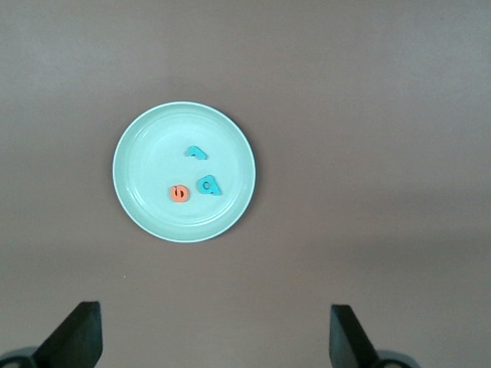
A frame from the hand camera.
**How wide is the blue plate, so I know how far to open the claw?
A. 20 centimetres B. 12 centimetres**
A

**What depth does the camera see the blue plate at?
A. 89 centimetres B. 56 centimetres**
B

